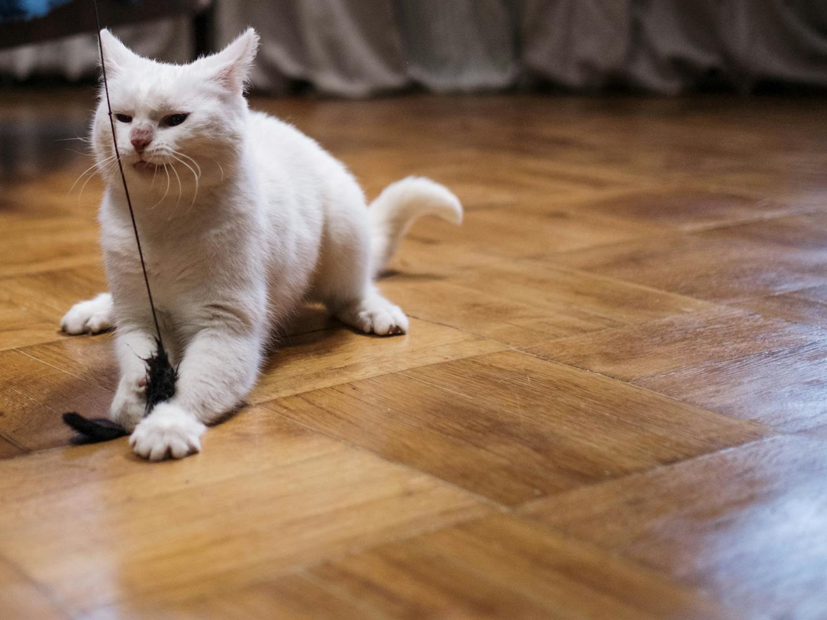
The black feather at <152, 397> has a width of 1.3 in.
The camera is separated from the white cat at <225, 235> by 41.9 in.
